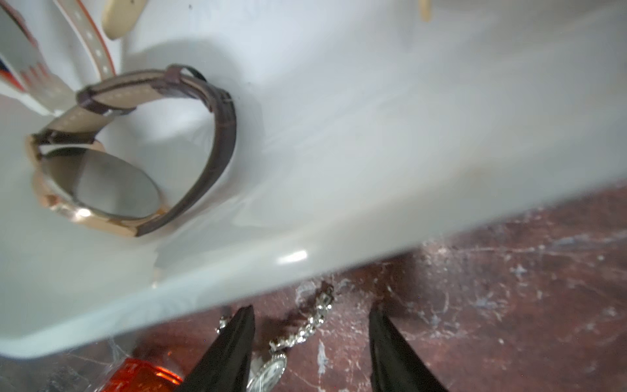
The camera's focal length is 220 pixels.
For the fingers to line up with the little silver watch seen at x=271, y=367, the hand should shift 2 centimetres to the left.
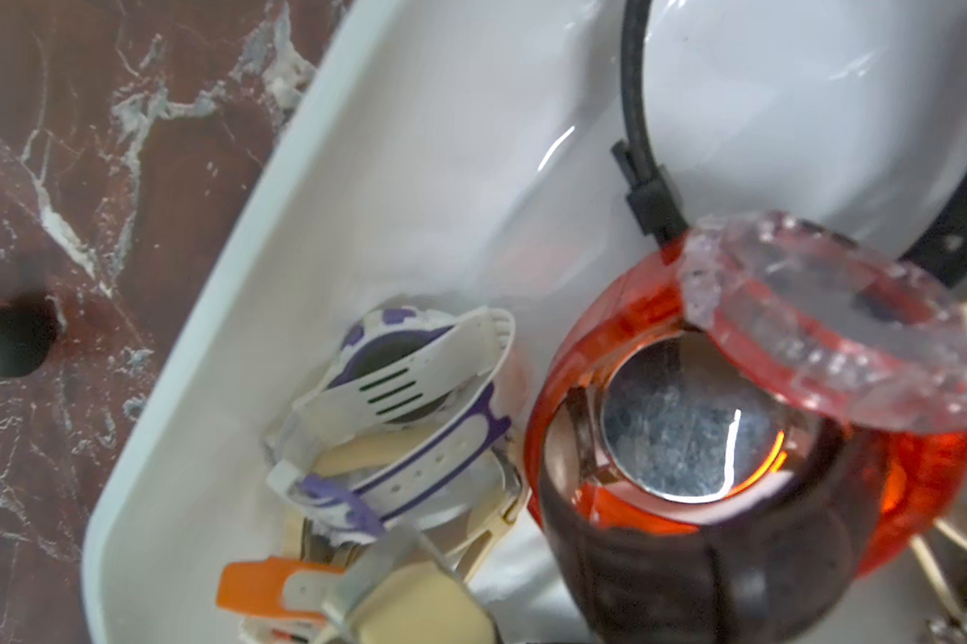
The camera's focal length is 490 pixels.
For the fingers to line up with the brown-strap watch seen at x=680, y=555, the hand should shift 3 centimetres to the right.
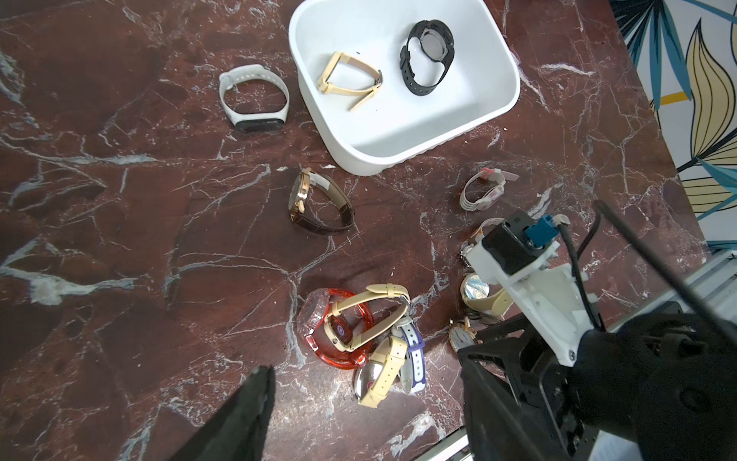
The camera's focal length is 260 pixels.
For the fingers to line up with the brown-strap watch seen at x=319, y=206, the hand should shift 5 centimetres to the left.
